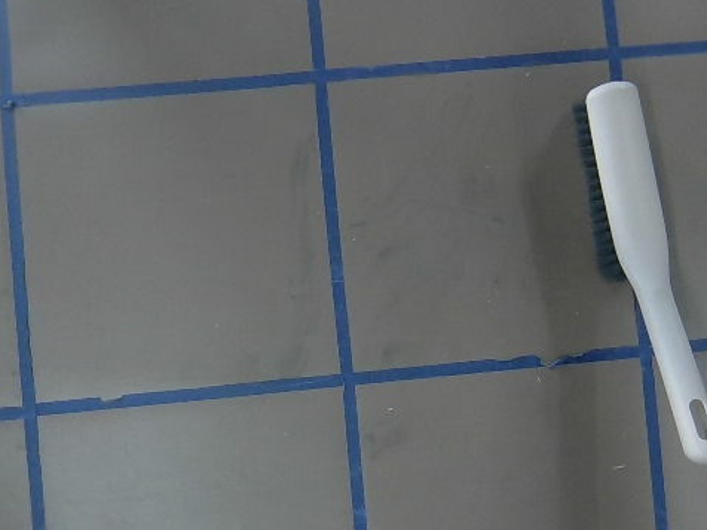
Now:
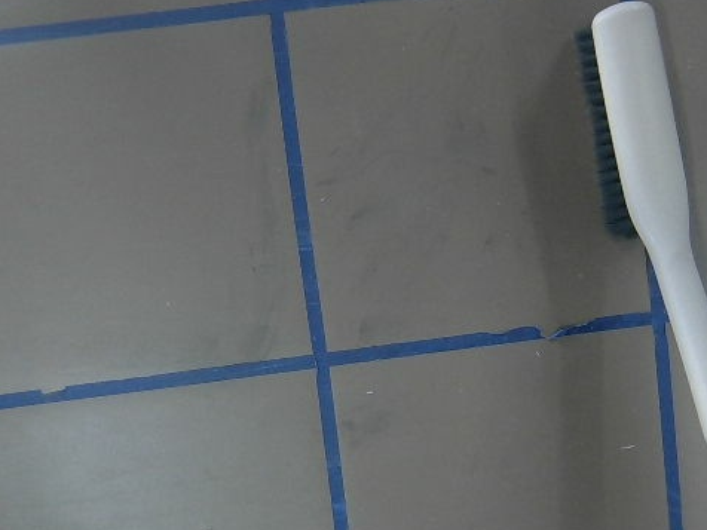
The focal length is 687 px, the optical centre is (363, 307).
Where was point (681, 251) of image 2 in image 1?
[662, 290]
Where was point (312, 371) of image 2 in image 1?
[340, 389]
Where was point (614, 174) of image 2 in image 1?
[605, 224]
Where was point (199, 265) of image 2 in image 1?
[245, 292]
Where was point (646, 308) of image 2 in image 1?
[635, 342]
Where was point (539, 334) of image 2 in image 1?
[540, 362]
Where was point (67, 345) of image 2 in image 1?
[126, 358]
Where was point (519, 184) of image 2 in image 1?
[523, 231]
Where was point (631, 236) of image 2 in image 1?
[621, 279]
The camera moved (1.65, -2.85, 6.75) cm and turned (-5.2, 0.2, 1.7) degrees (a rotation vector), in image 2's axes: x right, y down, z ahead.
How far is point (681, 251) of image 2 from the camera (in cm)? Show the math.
Same point in image 1: (662, 290)
Lens distortion: small
Without the rotation = (662, 290) rotated by (5.2, -0.2, -1.7) degrees = (660, 218)
Parallax in y = 218 - 251 = -33 px
Pixels from centre = 218 - 307 = -89 px
Depth = (focal length * move down - pixels from centre * move ahead) / parallax = (687 * (-2.85) - (-89) * 6.75) / (-33) = (-1957.95 - (-600.75)) / (-33) = -1357.2 / (-33) = 41.1 cm
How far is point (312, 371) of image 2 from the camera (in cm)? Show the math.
Same point in image 1: (340, 389)
Lens distortion: small
Without the rotation = (340, 389) rotated by (5.2, -0.2, -1.7) degrees = (339, 327)
Parallax in y = 327 - 371 = -44 px
Pixels from centre = 327 - 307 = 20 px
Depth = (focal length * move down - pixels from centre * move ahead) / parallax = (687 * (-2.85) - 20 * 6.75) / (-44) = (-1957.95 - 135) / (-44) = -2092.95 / (-44) = 47.6 cm
